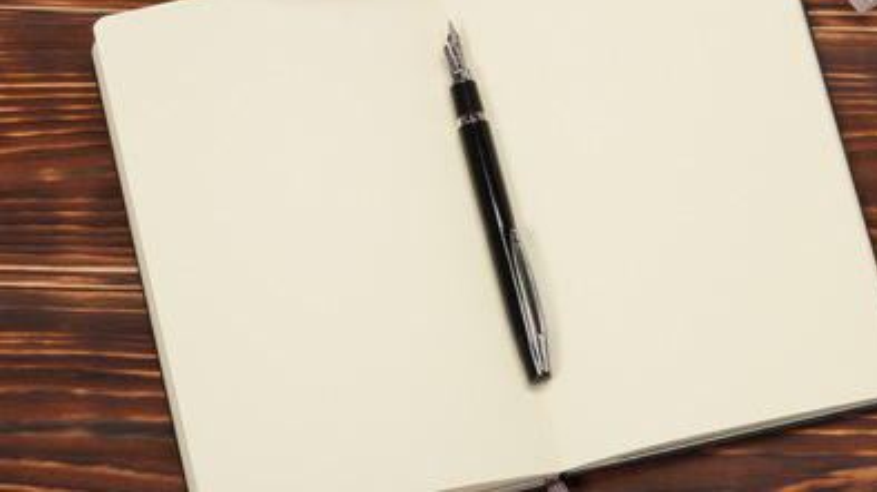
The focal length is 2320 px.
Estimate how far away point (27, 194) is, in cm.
89.8
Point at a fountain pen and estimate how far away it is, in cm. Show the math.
Position in the image: (499, 214)
Edges: (450, 23), (539, 379)
Apparent span = √((539 - 450)² + (379 - 23)²) = 367 px
Actual span ≈ 13.6 cm
Distance = focal length × actual span / apparent span = 2320 × 13.6 / 367 = 86.0 cm
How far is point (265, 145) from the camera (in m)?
0.878
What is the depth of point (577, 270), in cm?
87.0
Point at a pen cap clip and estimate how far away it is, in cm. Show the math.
Position in the image: (530, 306)
Edges: (513, 230), (544, 377)
Apparent span = √((544 - 513)² + (377 - 230)²) = 150 px
Actual span ≈ 5.5 cm
Distance = focal length × actual span / apparent span = 2320 × 5.5 / 150 = 85.1 cm
